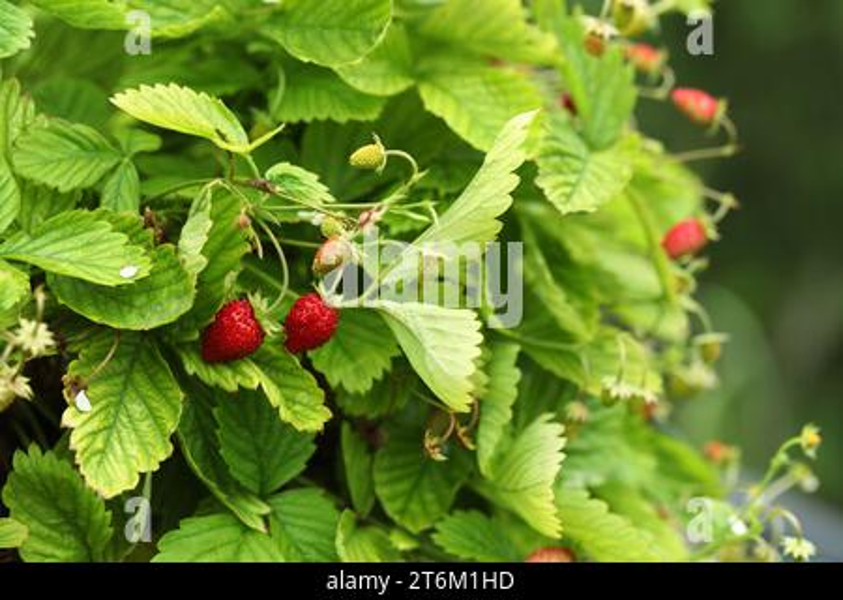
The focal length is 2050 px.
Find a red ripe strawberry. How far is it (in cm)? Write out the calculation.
Location: (233, 332)
Edge pixels: (207, 360), (253, 310)
Apparent size = √((253 - 207)² + (360 - 310)²) = 68 px
Real size ≈ 1.6 cm
Depth = focal length × real size / apparent size = 2050 × 1.6 / 68 = 48.2 cm
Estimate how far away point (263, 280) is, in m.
0.513
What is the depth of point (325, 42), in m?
0.522
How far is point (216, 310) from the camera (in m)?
0.481
